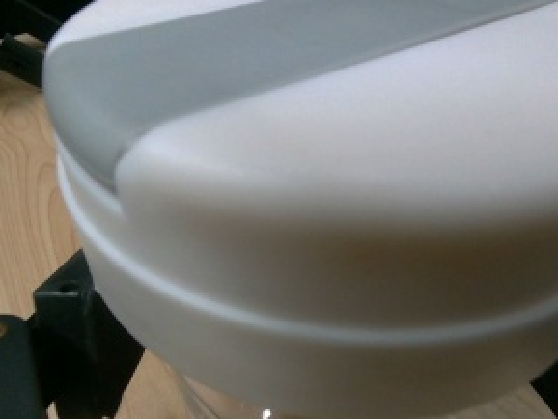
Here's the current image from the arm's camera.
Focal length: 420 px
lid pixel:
[367, 180]
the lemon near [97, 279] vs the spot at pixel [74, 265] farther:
not in the image
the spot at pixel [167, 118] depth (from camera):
45 mm
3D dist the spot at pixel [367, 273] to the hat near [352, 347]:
hat not visible
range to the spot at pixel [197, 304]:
48 mm
